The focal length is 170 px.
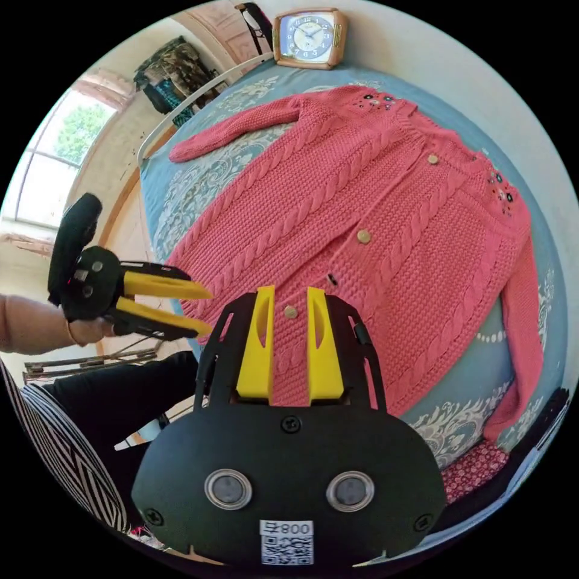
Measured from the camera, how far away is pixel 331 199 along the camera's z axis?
8.79 inches

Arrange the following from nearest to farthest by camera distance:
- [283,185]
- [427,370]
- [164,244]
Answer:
[427,370]
[283,185]
[164,244]

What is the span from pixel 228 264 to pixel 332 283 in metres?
0.17

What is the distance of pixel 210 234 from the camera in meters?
0.28

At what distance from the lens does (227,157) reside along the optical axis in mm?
308

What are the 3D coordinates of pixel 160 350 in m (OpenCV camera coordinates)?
(-0.991, 0.422, 1.002)

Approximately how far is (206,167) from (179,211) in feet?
0.44

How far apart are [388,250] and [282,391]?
24.6cm

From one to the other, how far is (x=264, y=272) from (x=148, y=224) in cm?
46.4

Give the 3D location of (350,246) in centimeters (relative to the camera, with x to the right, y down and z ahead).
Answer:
(7.9, -6.5, 21.4)

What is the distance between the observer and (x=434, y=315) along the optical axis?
17.7 cm

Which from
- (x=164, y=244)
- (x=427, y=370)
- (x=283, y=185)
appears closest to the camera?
(x=427, y=370)

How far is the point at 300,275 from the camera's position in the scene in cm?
23.3

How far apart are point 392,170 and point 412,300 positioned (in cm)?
20.4

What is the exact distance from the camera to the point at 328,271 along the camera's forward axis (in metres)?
0.22

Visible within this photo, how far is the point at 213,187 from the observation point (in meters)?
0.31

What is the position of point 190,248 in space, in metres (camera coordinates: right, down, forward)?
(-0.199, -0.091, 0.291)

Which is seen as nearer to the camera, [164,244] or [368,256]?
[368,256]

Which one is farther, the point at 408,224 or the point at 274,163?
the point at 274,163

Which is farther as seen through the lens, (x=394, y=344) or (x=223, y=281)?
(x=223, y=281)

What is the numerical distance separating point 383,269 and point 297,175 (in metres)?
0.20

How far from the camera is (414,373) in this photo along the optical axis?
0.585 ft

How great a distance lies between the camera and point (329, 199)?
0.22m
